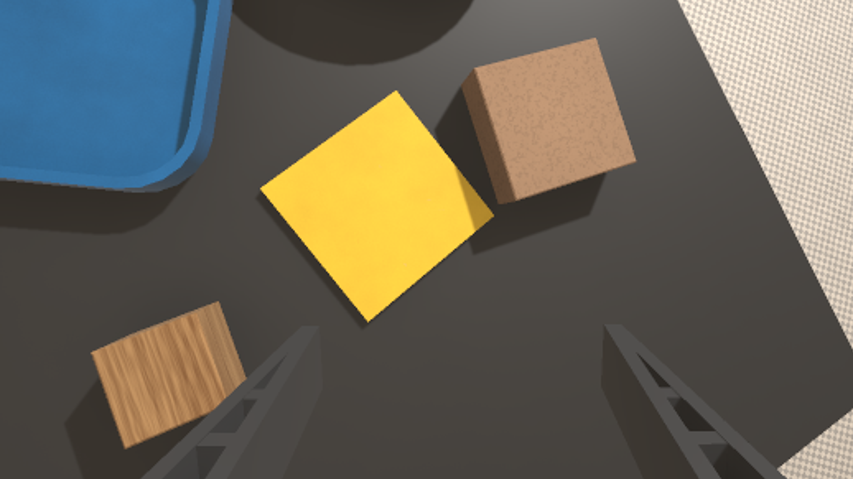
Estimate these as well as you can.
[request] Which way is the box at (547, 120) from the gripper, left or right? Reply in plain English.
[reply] With the gripper as reference, the box at (547, 120) sits to the right.
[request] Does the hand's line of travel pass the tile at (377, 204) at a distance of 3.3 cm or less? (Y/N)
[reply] N
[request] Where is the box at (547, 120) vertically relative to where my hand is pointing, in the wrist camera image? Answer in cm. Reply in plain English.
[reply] The vertical component of the box at (547, 120)'s offset from the gripper axis, in the wrist image, is 4.5 cm up.
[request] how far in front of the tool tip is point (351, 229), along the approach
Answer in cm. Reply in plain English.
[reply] The fingertips would draw even with point (351, 229) after a forward move of 15.4 cm.
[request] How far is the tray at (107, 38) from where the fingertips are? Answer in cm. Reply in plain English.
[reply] From the fingertips, the distance to the tray comes to 25.6 cm.
